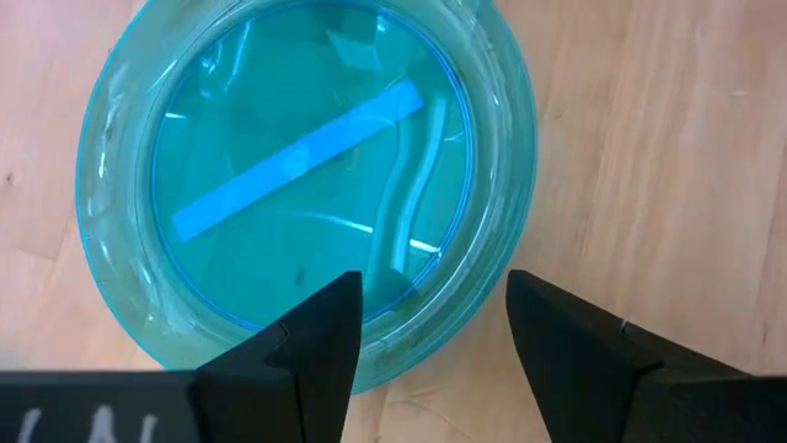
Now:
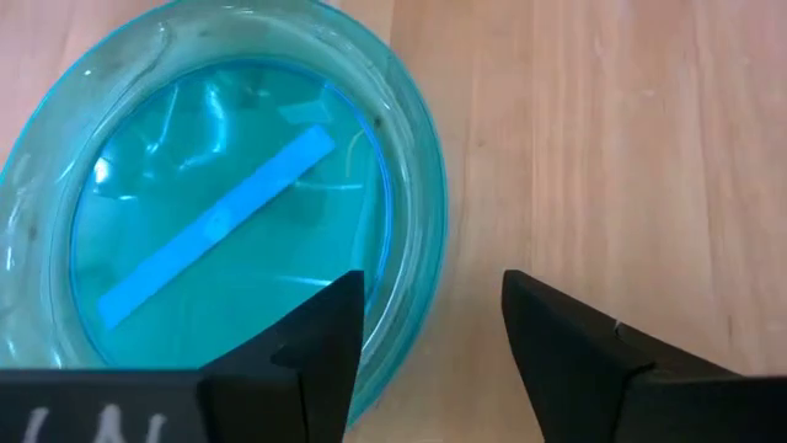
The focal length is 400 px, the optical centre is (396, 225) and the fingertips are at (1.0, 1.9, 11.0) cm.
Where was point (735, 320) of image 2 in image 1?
[771, 326]
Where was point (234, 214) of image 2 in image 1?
[313, 155]
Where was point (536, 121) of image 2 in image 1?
[617, 102]
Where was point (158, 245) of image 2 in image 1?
[235, 172]
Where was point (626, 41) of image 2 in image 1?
[729, 34]
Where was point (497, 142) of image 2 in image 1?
[573, 116]
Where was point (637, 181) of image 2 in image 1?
[706, 179]
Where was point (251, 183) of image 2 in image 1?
[337, 129]
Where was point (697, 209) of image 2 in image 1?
[762, 217]
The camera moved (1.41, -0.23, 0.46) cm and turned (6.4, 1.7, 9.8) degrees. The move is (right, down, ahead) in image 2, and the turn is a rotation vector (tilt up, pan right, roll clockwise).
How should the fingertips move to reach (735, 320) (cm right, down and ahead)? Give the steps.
In image 1: (771, 326)
Lens distortion: small
Without the rotation = (771, 326) rotated by (-6.4, -1.7, -9.8) degrees = (774, 306)
Disparity in x = 774 − 735 = 39 px
Pixels from centre = 774 − 396 = 378 px
Depth = (focal length × move right − pixels from centre × move ahead) ÷ disparity = (400 × 1.41 − 378 × 0.46) ÷ 39 = (564 − 173.88) ÷ 39 = 390.12 ÷ 39 = 10.0 cm
Right of the camera = (x − centre x) × depth ÷ focal length = (735 − 396) × 10.0 ÷ 400 = 8.5 cm
Down from the camera = (y − centre y) × depth ÷ focal length = (320 − 225) × 10.0 ÷ 400 = 2.4 cm
From the fingertips = (right, down, depth) − fingertips = (8.5, 2.4, 10.0) − (1.0, 1.9, 11.0) = (7.5, 0.5, -1.0) cm
Between the fingers? no
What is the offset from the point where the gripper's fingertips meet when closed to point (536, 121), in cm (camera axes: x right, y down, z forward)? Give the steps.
In image 1: (617, 102)
Lens distortion: small
Without the rotation = (617, 102) rotated by (-6.4, -1.7, -9.8) degrees = (576, 118)
Disparity in x = 576 − 536 = 40 px
Pixels from centre = 576 − 396 = 180 px
Depth = (focal length × move right − pixels from centre × move ahead) ÷ disparity = (400 × 1.41 − 180 × 0.46) ÷ 40 = (564 − 82.8) ÷ 40 = 481.2 ÷ 40 = 12.0 cm
Right of the camera = (x − centre x) × depth ÷ focal length = (536 − 396) × 12.0 ÷ 400 = 4.2 cm
Down from the camera = (y − centre y) × depth ÷ focal length = (121 − 225) × 12.0 ÷ 400 = -3.1 cm
From the fingertips = (right, down, depth) − fingertips = (4.2, -3.1, 12.0) − (1.0, 1.9, 11.0) = (3.2, -5.0, 1.0) cm
Between the fingers? no
